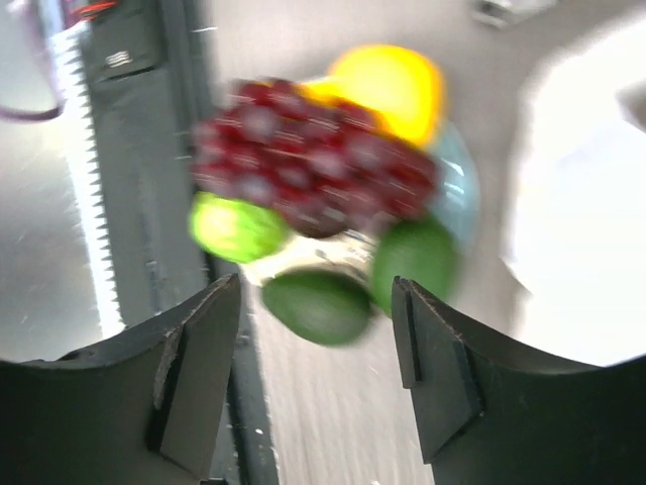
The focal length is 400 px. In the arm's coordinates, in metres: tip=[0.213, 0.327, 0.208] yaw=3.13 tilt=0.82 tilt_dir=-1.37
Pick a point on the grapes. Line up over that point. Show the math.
Grapes: pixel (313, 162)
Spot straight below the gripper: (368, 248)
Offset right in the picture: about -0.021 m
Offset up in the picture: about 0.057 m
Picture right, in the arm's axes = (cos(yaw), sin(yaw)) = (cos(3.13), sin(3.13)) = (-1.000, 0.012)
Picture up, in the arm's axes = (-sin(yaw), cos(yaw)) = (-0.012, -1.000)
Move = offset right * picture right + offset up * picture up = -0.021 * (-1.000, 0.012) + 0.057 * (-0.012, -1.000) = (0.020, -0.057) m
Goal = tip + move = (0.213, 0.327) + (0.020, -0.057) = (0.233, 0.270) m
Length of the move = sqrt(0.020^2 + (-0.057)^2) = 0.060 m
Lined up to begin with (within 0.02 m)? 0.060 >= 0.02, so no
